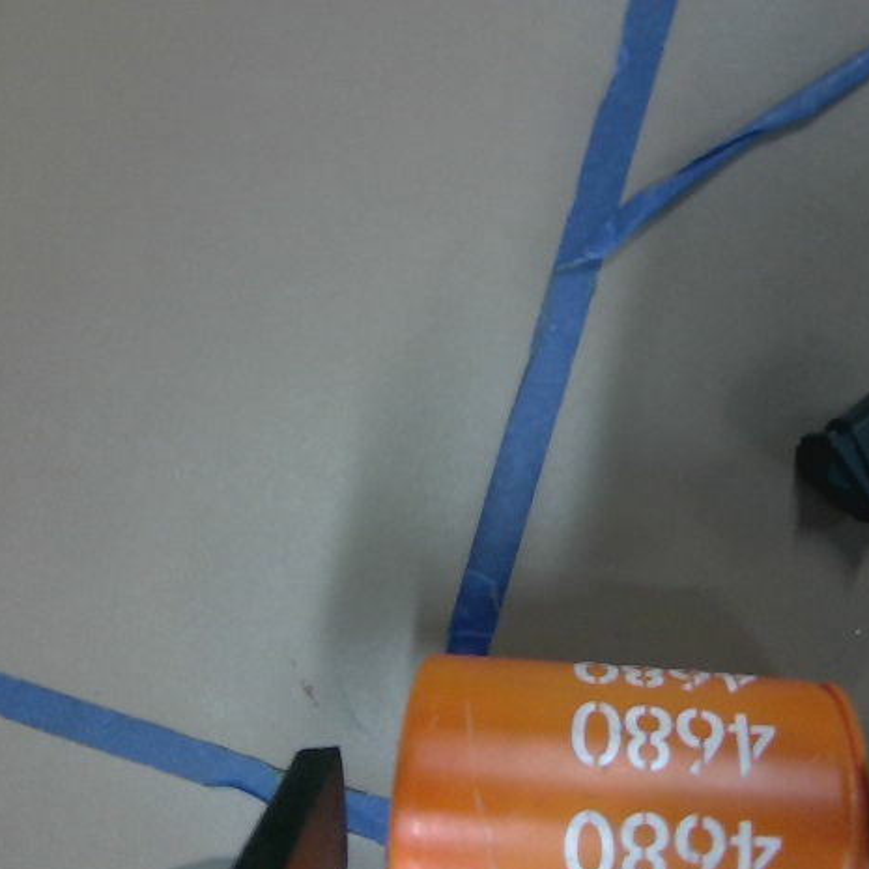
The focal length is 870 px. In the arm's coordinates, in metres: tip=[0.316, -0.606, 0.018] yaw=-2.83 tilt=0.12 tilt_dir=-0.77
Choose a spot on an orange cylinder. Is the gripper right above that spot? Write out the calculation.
Orange cylinder: at (559, 780)
Going straight down, the gripper lands at: (601, 762)
Gap right in the picture ≈ -0.007 m
Gap up in the picture ≈ 0.004 m
Picture right, in the arm's axes = (cos(yaw), sin(yaw)) = (cos(-2.83), sin(-2.83)) = (-0.952, -0.307)
Picture up, in the arm's axes = (-sin(yaw), cos(yaw)) = (0.307, -0.952)
Move = gap right * picture right + gap up * picture up = -0.007 * (-0.952, -0.307) + 0.004 * (0.307, -0.952) = (0.008, -0.002) m
Target = tip + move = (0.316, -0.606) + (0.008, -0.002) = (0.324, -0.608) m
Length of the move = sqrt(0.008^2 + (-0.002)^2) = 0.008 m
Lined up (within 0.02 m)? 0.008 < 0.02, so yes
